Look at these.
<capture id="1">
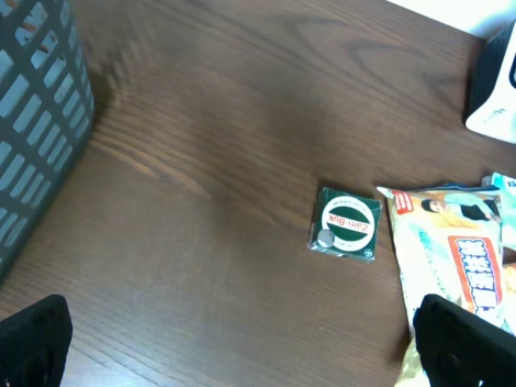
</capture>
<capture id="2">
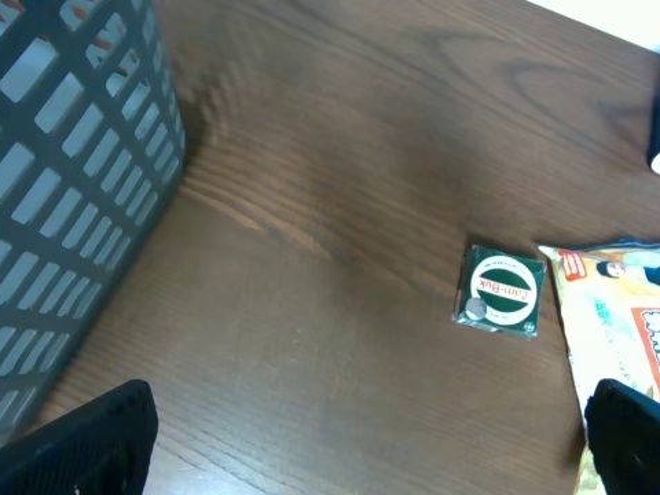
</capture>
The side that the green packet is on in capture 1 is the right.
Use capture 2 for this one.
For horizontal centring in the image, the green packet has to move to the left.
